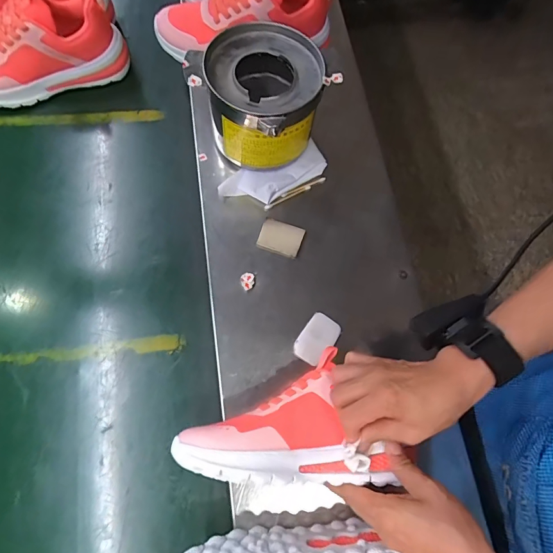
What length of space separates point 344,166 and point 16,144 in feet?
1.491

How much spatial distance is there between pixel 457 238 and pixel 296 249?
0.965 meters

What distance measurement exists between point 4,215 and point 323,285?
1.428ft

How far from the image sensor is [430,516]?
0.289 m

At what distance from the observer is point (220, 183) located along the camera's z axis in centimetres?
50.7

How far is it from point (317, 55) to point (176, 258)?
1.001 feet

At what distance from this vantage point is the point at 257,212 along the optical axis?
1.624 feet

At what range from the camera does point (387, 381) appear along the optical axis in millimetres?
318

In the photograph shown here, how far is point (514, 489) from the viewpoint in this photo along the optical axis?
39.1 centimetres

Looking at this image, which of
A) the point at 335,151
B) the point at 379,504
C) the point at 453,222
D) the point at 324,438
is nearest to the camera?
the point at 379,504

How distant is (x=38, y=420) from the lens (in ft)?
1.385

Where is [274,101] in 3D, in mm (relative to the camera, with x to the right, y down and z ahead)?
(-3, -203, 432)

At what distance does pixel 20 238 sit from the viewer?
0.503 meters

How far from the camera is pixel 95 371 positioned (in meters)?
0.445

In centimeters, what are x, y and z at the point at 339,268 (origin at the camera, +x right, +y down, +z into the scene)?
(8.1, -1.0, 48.5)

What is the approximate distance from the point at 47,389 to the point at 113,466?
119 millimetres

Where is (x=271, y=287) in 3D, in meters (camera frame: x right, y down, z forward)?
(-0.007, 0.014, 0.466)

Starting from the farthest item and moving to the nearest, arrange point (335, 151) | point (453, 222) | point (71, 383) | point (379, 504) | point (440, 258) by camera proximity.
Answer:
point (453, 222), point (440, 258), point (335, 151), point (71, 383), point (379, 504)

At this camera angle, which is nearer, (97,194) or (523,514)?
(523,514)

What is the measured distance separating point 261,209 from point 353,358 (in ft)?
0.772

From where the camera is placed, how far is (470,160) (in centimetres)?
140.3

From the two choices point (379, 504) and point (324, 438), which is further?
point (324, 438)

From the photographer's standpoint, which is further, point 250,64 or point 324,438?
point 250,64
